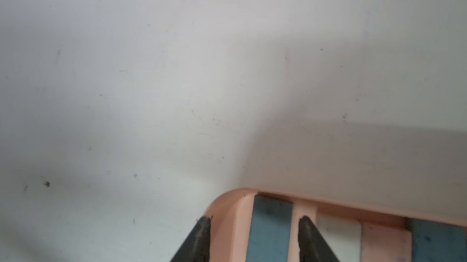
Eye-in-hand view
**Question:** Cropping steadily from the right border, which object starts losing pixels first: the blue eraser at (268,239) or the white eraser at (339,243)? Format: JSON
**Answer:** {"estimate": "the white eraser"}

**Question:** Which of the blue eraser at (268,239) or the white eraser at (339,243) does not have the other one to its right, from the camera's view? Format: JSON
**Answer:** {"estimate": "the white eraser"}

